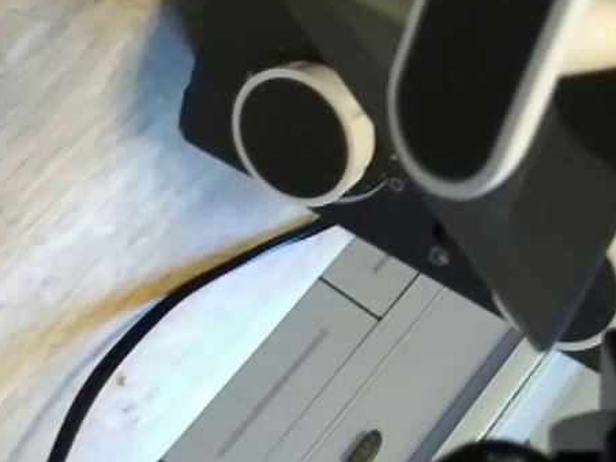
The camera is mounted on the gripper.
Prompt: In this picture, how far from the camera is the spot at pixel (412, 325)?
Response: Its depth is about 1494mm.

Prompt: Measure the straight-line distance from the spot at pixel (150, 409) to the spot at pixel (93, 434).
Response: Just about 40mm.

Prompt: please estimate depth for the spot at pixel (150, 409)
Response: That's 502mm.

